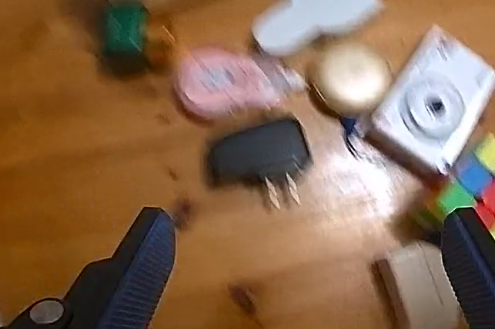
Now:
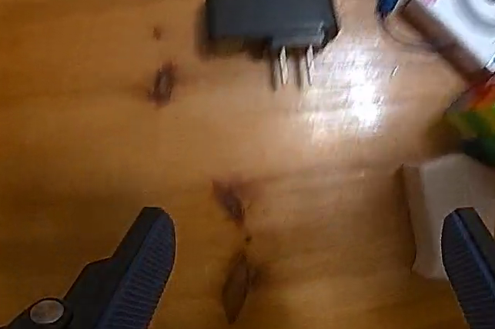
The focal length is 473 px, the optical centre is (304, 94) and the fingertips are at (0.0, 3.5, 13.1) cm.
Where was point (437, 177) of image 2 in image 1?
[406, 264]
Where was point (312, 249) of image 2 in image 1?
out of view
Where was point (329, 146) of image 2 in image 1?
[317, 248]
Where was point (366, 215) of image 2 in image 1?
[353, 299]
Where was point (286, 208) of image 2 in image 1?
[288, 300]
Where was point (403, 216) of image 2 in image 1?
[383, 298]
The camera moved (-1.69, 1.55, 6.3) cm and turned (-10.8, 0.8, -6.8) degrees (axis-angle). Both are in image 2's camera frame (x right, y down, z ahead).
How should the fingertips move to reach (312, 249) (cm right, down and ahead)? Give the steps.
Match in image 1: out of view, so can't triangulate
Depth ≈ 21.7 cm
Right of the camera ≈ 0.4 cm
Down from the camera ≈ 7.4 cm
From the fingertips = (right, down, depth) - fingertips = (0.4, 7.4, 21.7) - (0.0, 3.5, 13.1) = (0.4, 3.9, 8.6) cm
Is that point where the fingertips would close? no
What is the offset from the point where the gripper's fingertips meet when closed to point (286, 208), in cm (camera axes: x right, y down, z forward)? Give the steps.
Match in image 1: (288, 300)
Lens distortion: too large to triangulate
Depth ≈ 21.8 cm
Right of the camera = (x - centre x) · depth / focal length = (286 - 304) · 21.8 / 473 = -0.8 cm
Down from the camera = (y - centre y) · depth / focal length = (208 - 94) · 21.8 / 473 = 5.3 cm
From the fingertips = (right, down, depth) - fingertips = (-0.8, 5.3, 21.8) - (0.0, 3.5, 13.1) = (-0.8, 1.8, 8.7) cm
Is that point where the fingertips would close? no
